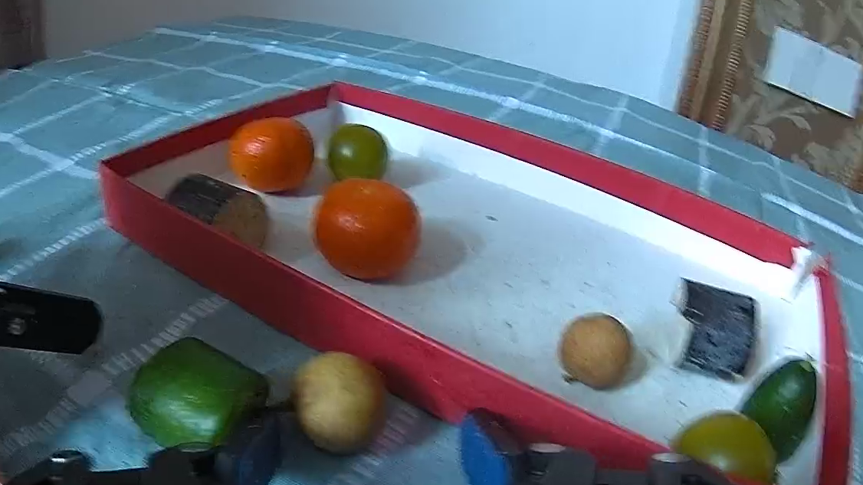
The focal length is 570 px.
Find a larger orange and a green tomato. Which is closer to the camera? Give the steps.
Larger orange: at (365, 227), depth: about 22.3 cm
Green tomato: at (356, 147), depth: about 29.1 cm
Depths: 22.3 < 29.1
Answer: larger orange
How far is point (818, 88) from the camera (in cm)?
63.5
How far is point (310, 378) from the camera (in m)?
0.16
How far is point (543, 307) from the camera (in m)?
0.24
